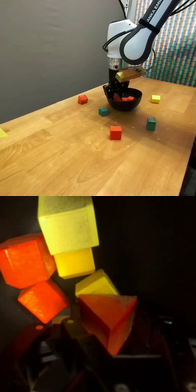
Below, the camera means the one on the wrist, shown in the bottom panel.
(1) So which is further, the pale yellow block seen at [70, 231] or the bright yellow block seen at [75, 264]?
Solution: bright yellow block
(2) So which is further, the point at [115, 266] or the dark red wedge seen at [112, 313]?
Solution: point at [115, 266]
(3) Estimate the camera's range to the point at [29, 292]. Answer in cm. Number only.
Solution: 15.3
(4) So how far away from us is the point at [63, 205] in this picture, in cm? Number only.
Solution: 11.9
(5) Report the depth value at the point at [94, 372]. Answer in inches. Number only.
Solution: 3.0
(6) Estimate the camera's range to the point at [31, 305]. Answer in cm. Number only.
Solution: 15.9
